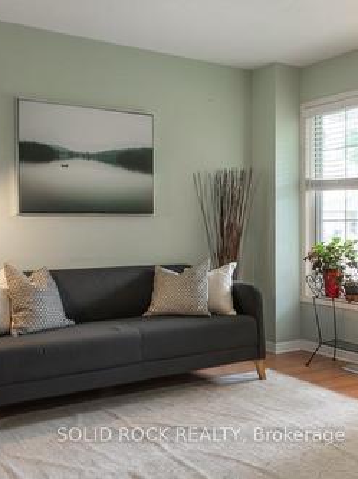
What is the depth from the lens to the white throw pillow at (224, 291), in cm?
392.8
